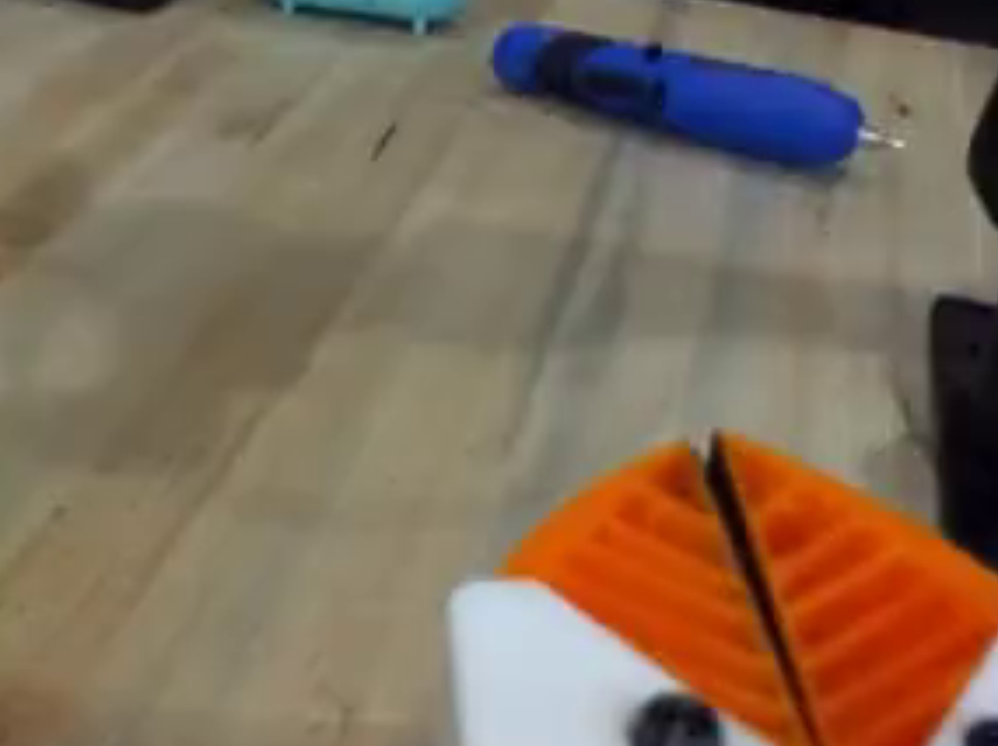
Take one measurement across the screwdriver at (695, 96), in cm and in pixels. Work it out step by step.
Real size ≈ 23.4 cm
Edge pixels: (494, 46), (894, 146)
Apparent size = sqrt((894 - 494)^2 + (146 - 46)^2) = 412 px
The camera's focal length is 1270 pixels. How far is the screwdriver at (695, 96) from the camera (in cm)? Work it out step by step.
Distance = focal length * real size / apparent size = 1270 * 23.4 / 412 = 72.1 cm
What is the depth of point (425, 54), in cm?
77.5
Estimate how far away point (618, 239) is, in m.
0.606
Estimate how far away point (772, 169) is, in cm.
68.4
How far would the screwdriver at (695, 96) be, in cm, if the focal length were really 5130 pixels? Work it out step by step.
Distance = focal length * real size / apparent size = 5130 * 23.4 / 412 = 291.4 cm
